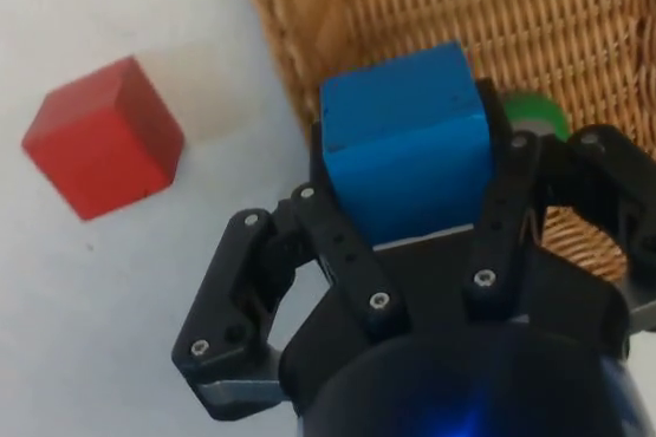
[request] Could a parallel gripper set to 1 inch close around the red cube? Yes or no?
[reply] no
[request] From the camera, how far is the red cube?
[reply] 12.5 inches
[request] distance from the wicker basket at (x=580, y=18) to the red cube at (x=104, y=138)?
[reply] 8.8 inches
